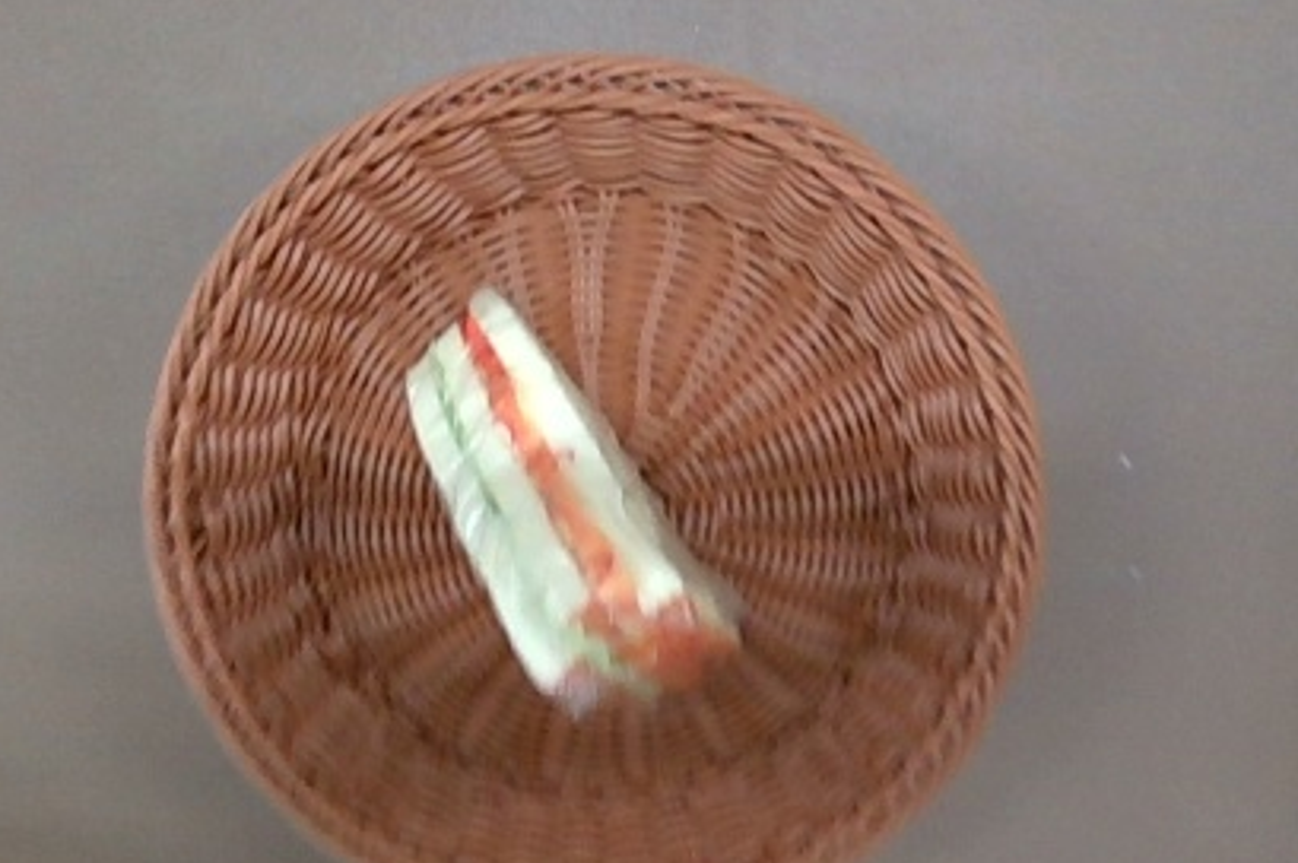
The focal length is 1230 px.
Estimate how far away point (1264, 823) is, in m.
0.487
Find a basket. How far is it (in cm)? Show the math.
Location: (306, 712)
Endpoints: (144, 496), (1042, 496)
Span in the image = 1042 - 144 = 898 px
Physical span: about 29.0 cm
Distance from the camera = focal length * physical span / span in the image = 1230 * 29.0 / 898 = 39.7 cm
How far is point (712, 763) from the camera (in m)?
0.463
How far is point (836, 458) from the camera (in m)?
0.438
